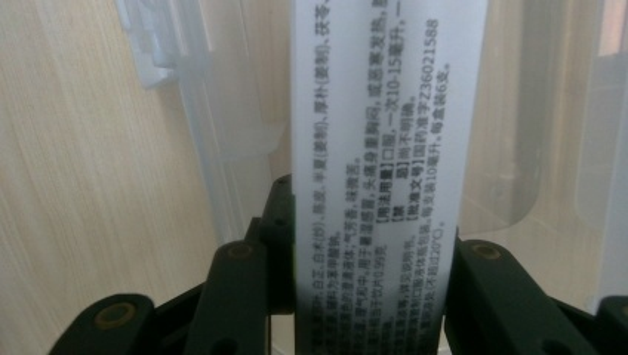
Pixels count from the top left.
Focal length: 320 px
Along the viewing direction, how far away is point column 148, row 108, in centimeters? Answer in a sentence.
Along the camera's viewing axis, point column 148, row 108 is 19.7 cm out.
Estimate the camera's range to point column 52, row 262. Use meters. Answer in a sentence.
The camera sees point column 52, row 262 at a depth of 0.227 m.
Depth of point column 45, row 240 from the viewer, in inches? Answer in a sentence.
Point column 45, row 240 appears at a camera distance of 8.7 in.
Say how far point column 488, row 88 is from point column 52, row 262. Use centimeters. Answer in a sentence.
The direct distance between point column 488, row 88 and point column 52, row 262 works out to 32.0 cm.
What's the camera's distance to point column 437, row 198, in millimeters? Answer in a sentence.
The z-distance from the camera to point column 437, row 198 is 62 mm.
